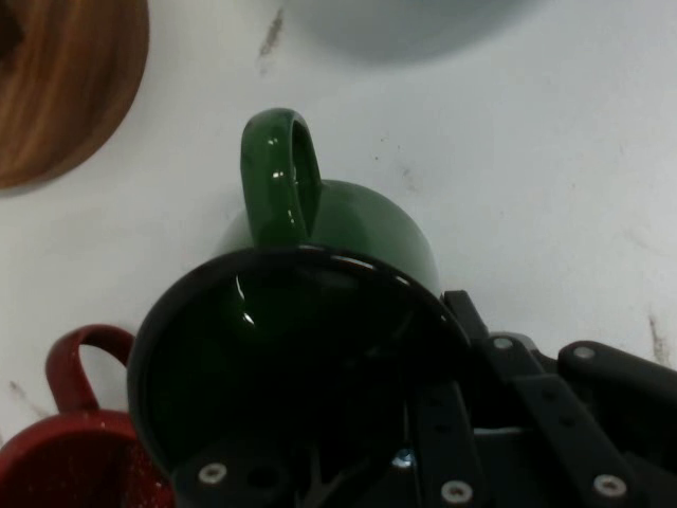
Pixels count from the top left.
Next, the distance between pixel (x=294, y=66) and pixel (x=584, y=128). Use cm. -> 12.2
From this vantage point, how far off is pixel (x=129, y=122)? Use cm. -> 29.2
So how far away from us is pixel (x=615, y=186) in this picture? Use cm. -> 25.0
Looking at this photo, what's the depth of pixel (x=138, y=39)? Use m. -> 0.282
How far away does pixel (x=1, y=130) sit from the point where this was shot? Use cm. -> 29.3
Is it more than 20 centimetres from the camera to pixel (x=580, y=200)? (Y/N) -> Y.
